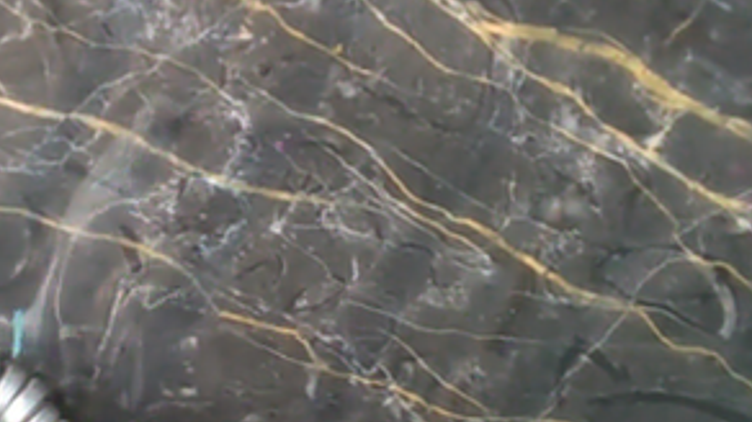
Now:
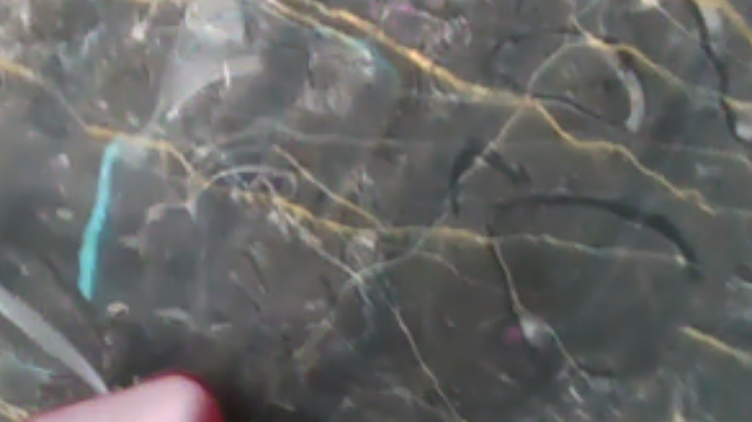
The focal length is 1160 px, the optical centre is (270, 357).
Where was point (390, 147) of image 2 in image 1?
[502, 343]
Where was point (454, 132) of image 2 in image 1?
[562, 331]
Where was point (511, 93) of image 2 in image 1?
[616, 299]
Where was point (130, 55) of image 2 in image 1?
[266, 248]
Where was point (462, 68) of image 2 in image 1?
[573, 274]
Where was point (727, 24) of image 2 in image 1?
out of view
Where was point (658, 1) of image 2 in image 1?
out of view
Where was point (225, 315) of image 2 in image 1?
out of view
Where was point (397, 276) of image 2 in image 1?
out of view
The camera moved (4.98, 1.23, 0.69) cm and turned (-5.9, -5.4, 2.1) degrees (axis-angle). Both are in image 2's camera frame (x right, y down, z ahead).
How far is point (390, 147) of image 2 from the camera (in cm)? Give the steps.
Match in image 1: (502, 343)
Lens distortion: small
Corrected for the turn = (502, 343) rotated by (5.9, 5.4, -2.1) degrees = (617, 210)
Disparity in x = 617 − 390 = 227 px
Pixels from centre = 617 − 270 = 347 px
Depth = (focal length × move right − pixels from centre × move ahead) ÷ disparity = (1160 × 4.98 − 347 × 0.69) ÷ 227 = (5776.8 − 239.43) ÷ 227 = 5537.37 ÷ 227 = 24.4 cm
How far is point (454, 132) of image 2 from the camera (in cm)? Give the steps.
Match in image 1: (562, 331)
Lens distortion: small
Corrected for the turn = (562, 331) rotated by (5.9, 5.4, -2.1) degrees = (681, 195)
Disparity in x = 681 − 454 = 227 px
Pixels from centre = 681 − 270 = 411 px
Depth = (focal length × move right − pixels from centre × move ahead) ÷ disparity = (1160 × 4.98 − 411 × 0.69) ÷ 227 = (5776.8 − 283.59) ÷ 227 = 5493.21 ÷ 227 = 24.2 cm
